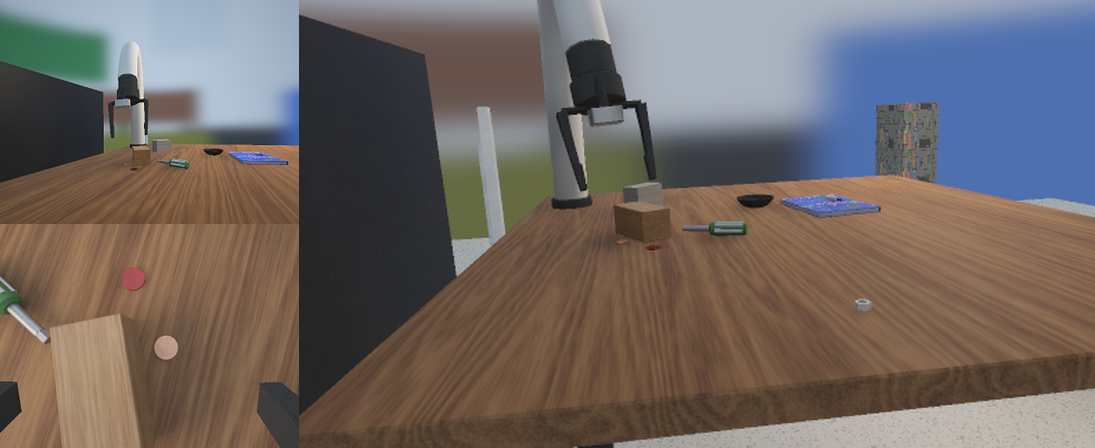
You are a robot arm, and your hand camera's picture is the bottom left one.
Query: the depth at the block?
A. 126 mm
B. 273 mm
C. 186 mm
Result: A
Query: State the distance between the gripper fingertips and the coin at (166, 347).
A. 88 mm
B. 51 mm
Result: A
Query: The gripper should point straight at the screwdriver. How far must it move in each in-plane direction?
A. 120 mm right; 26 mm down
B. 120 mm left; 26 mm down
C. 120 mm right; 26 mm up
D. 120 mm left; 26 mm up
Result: D
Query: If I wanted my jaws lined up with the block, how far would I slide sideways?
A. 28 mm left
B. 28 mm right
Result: A
